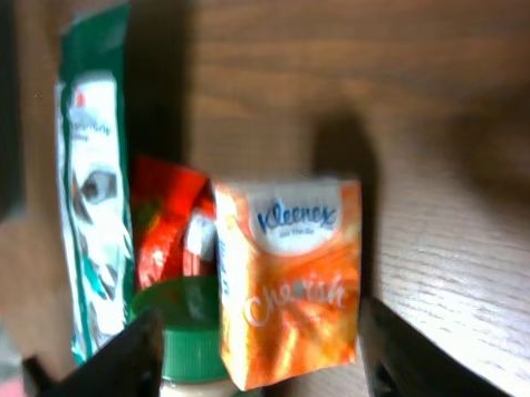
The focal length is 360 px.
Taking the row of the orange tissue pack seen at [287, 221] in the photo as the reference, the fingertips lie below it.
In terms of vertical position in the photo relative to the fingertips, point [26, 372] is further down.
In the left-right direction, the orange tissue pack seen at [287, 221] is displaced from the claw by 1 centimetre right.
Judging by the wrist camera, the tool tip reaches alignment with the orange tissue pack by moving up.
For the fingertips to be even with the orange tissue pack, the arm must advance 4 centimetres.
